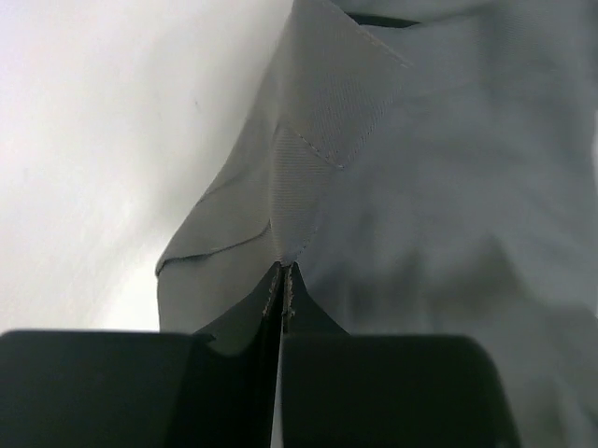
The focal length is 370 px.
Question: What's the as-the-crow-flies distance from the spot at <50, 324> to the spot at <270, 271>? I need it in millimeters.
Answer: 166mm

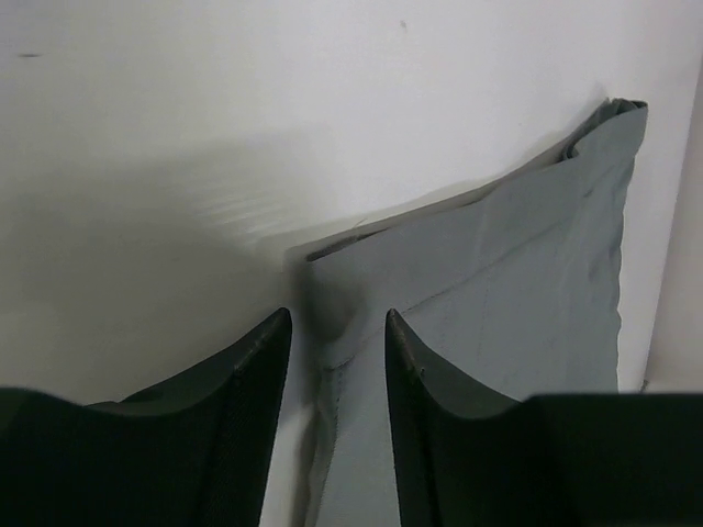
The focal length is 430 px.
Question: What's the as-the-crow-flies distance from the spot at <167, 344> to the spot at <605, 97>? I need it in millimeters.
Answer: 370mm

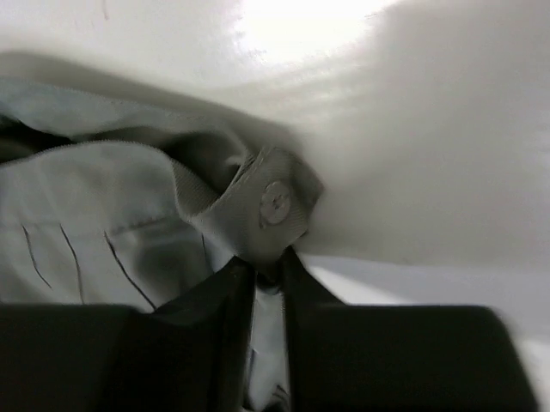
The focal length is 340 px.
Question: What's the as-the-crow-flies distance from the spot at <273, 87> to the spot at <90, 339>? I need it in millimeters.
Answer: 98mm

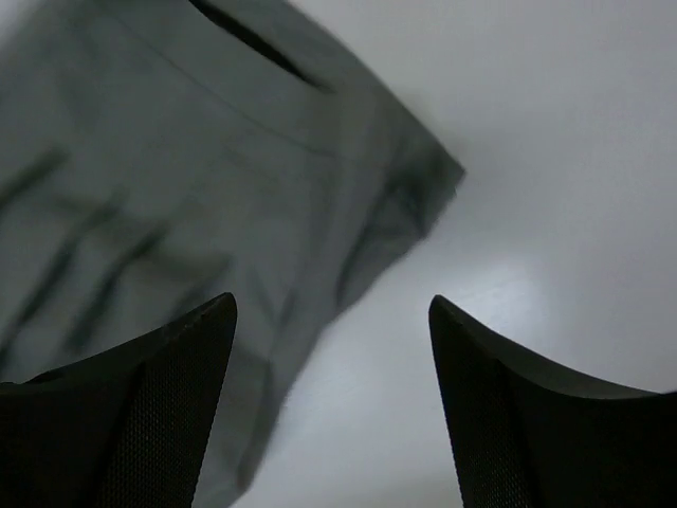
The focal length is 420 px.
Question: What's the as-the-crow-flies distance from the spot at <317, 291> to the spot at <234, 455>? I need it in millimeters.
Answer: 152mm

